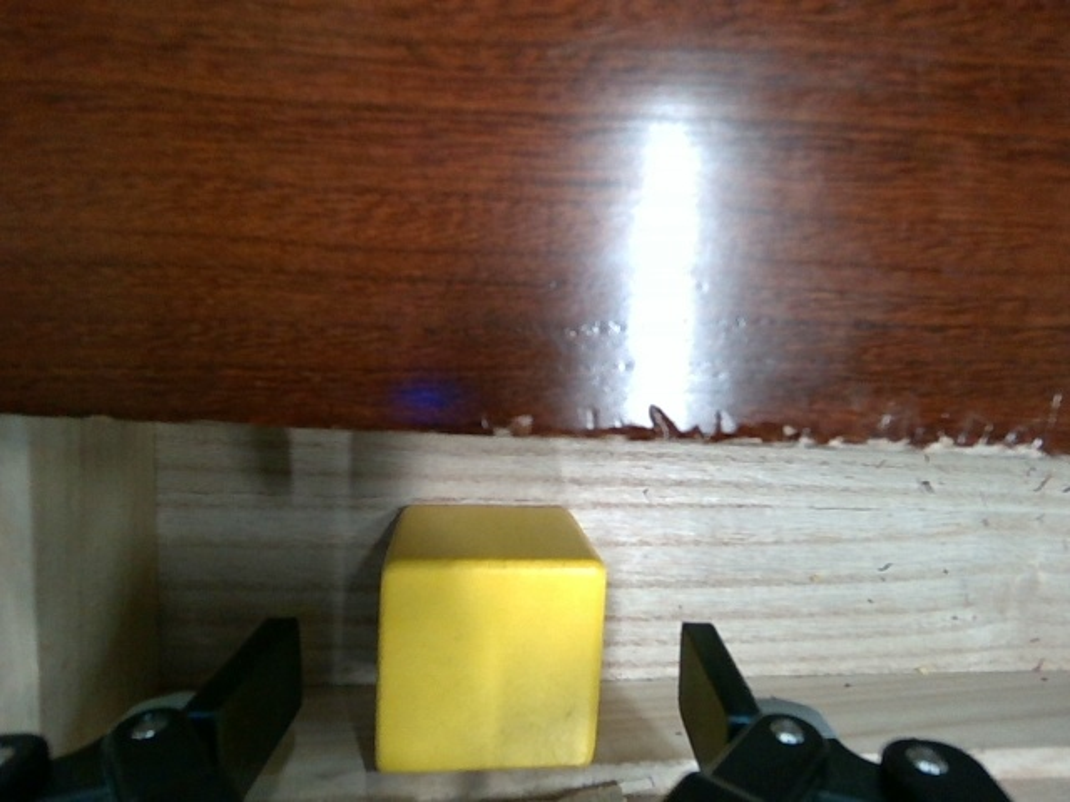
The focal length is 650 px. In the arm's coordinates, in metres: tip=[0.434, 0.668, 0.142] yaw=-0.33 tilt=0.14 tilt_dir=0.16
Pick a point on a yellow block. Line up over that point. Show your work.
Yellow block: at (492, 605)
Where the gripper would land: (496, 638)
Offset right in the picture ~ -0.001 m
Offset up in the picture ~ 0.016 m
Picture right, in the arm's axes = (cos(yaw), sin(yaw)) = (cos(-0.33), sin(-0.33)) = (0.946, -0.324)
Picture up, in the arm's axes = (-sin(yaw), cos(yaw)) = (0.324, 0.946)
Move = offset right * picture right + offset up * picture up = -0.001 * (0.946, -0.324) + 0.016 * (0.324, 0.946) = (0.004, 0.015) m
Goal = tip + move = (0.434, 0.668) + (0.004, 0.015) = (0.438, 0.683) m
Distance to move = sqrt(0.004**2 + 0.015**2) = 0.016 m
Lined up before moving (within 0.02 m)? 0.016 < 0.02, so yes
